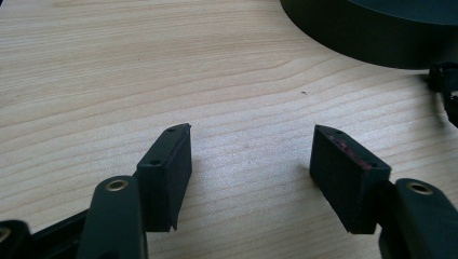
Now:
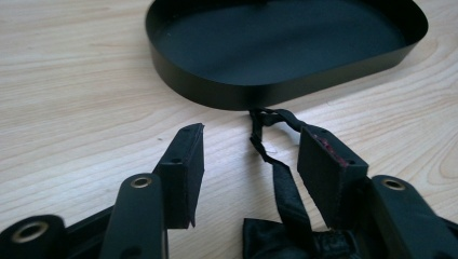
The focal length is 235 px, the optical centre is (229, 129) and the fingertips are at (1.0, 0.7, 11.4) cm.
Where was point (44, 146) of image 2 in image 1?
[169, 86]
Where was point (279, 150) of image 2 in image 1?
out of view
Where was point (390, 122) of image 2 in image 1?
out of view
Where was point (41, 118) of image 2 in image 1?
[164, 55]
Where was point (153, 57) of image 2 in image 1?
out of view
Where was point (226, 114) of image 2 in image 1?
[386, 72]
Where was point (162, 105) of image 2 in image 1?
[301, 53]
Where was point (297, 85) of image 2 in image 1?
out of view
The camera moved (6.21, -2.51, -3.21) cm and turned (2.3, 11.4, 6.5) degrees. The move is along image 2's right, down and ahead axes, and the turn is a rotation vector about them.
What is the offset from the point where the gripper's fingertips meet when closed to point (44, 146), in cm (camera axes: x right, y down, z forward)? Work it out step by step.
Same point in image 1: (169, 86)
Lens distortion: small
With the camera's turn undone = (169, 86) rotated by (-2.3, -11.4, -6.5) degrees = (112, 103)
Parallax in x = 112 - 44 = 68 px
Pixels from centre = 112 - 229 = -117 px
Depth = (focal length * move right - pixels from centre * move ahead) / parallax = (235 * 6.21 - (-117) * (-3.21)) / 68 = (1459.35 - 375.57) / 68 = 1083.78 / 68 = 15.9 cm
Right of the camera = (x - centre x) * depth / focal length = (44 - 229) * 15.9 / 235 = -12.5 cm
Down from the camera = (y - centre y) * depth / focal length = (146 - 129) * 15.9 / 235 = 1.2 cm
Offset = (right, down, depth) - fingertips = (-12.5, 1.2, 15.9) - (1.0, 0.7, 11.4) = (-13.5, 0.5, 4.5) cm
If I closed now, would that point be between the fingertips? no
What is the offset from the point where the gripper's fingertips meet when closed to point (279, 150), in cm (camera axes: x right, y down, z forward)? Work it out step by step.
Same point in image 1: out of view, so can't triangulate
Estimated depth ~ 17.3 cm
Right of the camera = (x - centre x) * depth / focal length = (279 - 229) * 17.3 / 235 = 3.7 cm
Down from the camera = (y - centre y) * depth / focal length = (150 - 129) * 17.3 / 235 = 1.5 cm
Offset = (right, down, depth) - fingertips = (3.7, 1.5, 17.3) - (1.0, 0.7, 11.4) = (2.7, 0.8, 5.9) cm
If I closed now, would that point be between the fingertips? no
